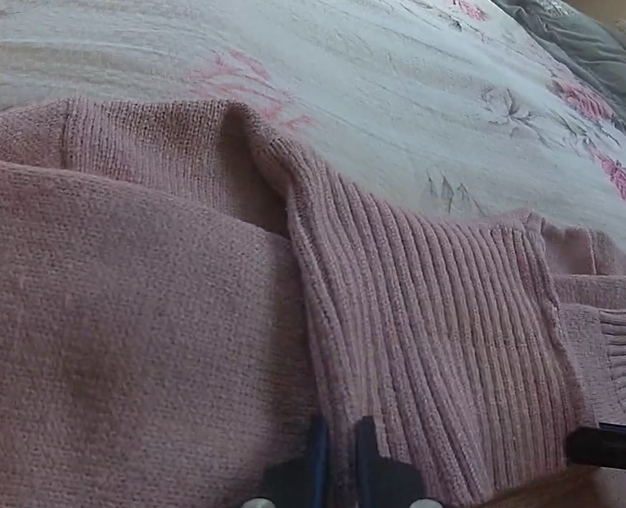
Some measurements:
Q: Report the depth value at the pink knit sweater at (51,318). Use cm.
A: About 9.6 cm.
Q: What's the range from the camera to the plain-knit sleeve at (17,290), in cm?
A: About 9.3 cm.
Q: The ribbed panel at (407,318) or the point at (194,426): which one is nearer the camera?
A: The point at (194,426).
